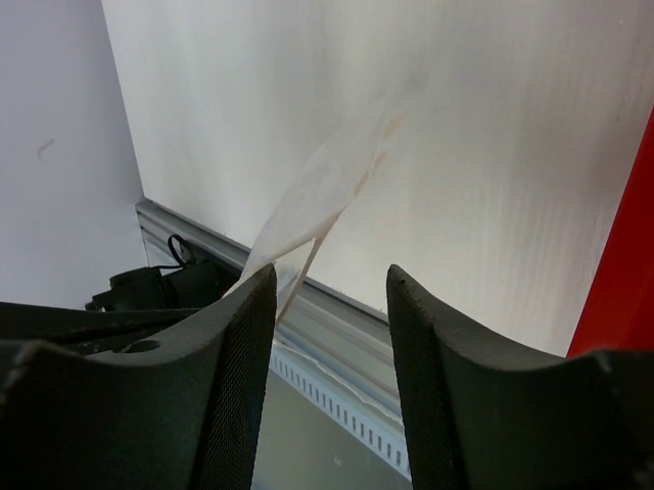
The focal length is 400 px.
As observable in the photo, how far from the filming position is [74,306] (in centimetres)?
73.0

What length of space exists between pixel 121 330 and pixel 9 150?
0.644 m

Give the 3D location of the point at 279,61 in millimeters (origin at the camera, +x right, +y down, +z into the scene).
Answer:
(-40, -145, 309)

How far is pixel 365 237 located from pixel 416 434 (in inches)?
8.13

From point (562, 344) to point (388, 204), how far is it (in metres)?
0.132

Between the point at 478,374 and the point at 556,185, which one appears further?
the point at 556,185

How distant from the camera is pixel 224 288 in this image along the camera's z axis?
50.3 centimetres

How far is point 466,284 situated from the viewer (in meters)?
0.246

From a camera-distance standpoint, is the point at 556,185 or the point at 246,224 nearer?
the point at 556,185

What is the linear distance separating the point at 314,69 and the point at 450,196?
0.136 metres

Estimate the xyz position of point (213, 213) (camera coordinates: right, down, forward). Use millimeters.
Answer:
(-144, -42, 487)

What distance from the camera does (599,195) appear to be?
0.585ft

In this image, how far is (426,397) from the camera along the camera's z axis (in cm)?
8.9

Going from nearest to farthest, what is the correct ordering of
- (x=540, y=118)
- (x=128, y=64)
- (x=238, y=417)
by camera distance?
(x=238, y=417), (x=540, y=118), (x=128, y=64)

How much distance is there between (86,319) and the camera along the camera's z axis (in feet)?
0.463

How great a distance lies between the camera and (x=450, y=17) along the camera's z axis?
7.94 inches

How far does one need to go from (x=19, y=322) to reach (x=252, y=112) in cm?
27.0

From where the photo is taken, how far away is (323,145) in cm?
30.0

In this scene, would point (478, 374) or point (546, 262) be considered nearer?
point (478, 374)

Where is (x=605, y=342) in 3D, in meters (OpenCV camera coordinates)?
(0.090, 0.031, 0.130)

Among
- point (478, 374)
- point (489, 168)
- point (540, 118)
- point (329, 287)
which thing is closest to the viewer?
point (478, 374)

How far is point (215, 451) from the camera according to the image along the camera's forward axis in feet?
0.257

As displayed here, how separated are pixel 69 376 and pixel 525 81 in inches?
8.20
